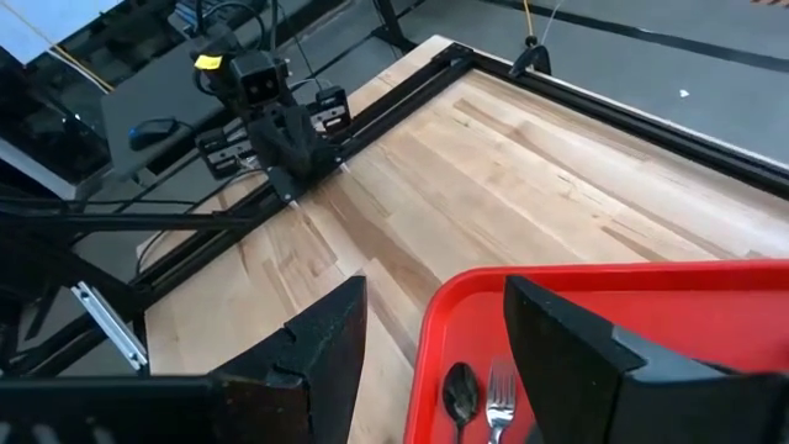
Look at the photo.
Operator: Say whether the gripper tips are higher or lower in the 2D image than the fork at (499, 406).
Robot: The gripper tips are higher in the 2D image.
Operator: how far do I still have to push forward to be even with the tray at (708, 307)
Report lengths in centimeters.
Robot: Approx. 22.6 cm.
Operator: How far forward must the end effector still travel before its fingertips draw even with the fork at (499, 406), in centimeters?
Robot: Approximately 20.1 cm.
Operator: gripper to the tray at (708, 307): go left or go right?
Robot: That's right.
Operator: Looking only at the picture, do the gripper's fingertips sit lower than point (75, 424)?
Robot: No.
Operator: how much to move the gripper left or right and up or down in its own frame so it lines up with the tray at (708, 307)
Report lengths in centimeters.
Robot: It's 27.7 cm to the right and 15.1 cm down in the gripper's frame.
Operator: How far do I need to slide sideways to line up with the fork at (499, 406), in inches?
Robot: I'd say 3.3 in to the right.
